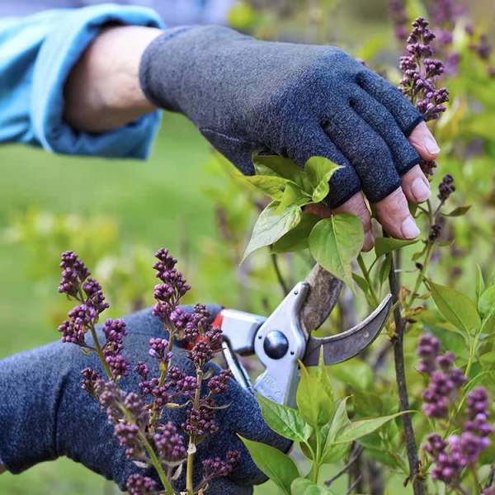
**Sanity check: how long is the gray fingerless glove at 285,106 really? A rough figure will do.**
It's about 0.17m long.

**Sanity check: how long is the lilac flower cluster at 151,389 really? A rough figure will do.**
It's about 0.14m long.

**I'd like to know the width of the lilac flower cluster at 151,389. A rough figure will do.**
Somewhere near 0.07m.

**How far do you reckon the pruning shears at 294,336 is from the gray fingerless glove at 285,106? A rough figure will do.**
Just about 0.14m.

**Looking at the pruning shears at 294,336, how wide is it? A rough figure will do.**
Around 0.06m across.

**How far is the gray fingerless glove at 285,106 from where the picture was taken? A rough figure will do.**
Estimated at 0.74m.

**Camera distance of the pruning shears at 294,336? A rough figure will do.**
The camera is 0.78m from the pruning shears at 294,336.

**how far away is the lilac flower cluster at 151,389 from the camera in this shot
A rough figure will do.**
0.67m, roughly.

